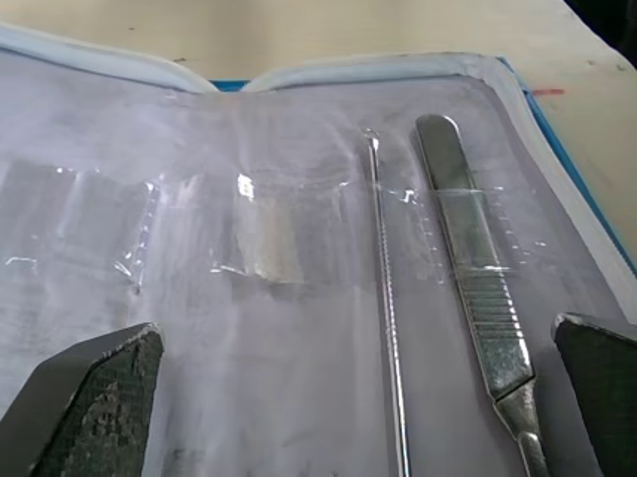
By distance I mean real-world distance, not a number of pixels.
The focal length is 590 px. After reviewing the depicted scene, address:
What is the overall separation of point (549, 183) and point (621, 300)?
0.037m

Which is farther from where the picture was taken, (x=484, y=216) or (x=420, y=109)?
(x=420, y=109)

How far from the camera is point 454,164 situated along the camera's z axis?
0.143 metres

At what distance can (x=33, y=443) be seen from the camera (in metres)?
0.058

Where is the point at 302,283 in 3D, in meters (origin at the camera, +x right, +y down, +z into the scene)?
(-0.003, 0.009, 0.115)

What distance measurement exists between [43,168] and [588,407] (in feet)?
0.430

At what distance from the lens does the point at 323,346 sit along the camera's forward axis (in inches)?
4.05

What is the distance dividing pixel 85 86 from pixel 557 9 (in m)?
0.175

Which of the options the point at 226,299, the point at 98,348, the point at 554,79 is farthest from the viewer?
the point at 554,79

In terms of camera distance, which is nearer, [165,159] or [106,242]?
[106,242]

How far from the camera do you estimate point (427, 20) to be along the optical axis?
22.9 cm

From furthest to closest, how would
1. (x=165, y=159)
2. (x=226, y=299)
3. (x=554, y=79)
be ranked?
(x=554, y=79) > (x=165, y=159) > (x=226, y=299)

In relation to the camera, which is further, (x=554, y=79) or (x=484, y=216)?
(x=554, y=79)

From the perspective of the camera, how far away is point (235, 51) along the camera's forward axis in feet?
0.685

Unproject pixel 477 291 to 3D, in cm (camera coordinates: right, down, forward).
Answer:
(3.0, 1.0, 11.1)

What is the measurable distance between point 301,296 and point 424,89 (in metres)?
0.088

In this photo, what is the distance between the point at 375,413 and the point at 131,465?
1.49 inches

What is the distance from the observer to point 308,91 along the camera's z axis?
0.175 metres

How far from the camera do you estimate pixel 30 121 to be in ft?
0.527

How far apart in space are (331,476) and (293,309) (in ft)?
0.112

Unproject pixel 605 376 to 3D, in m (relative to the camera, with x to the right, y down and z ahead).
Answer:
(0.041, 0.020, 0.082)

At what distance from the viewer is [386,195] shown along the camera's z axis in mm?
135

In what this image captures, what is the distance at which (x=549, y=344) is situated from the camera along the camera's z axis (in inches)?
4.03
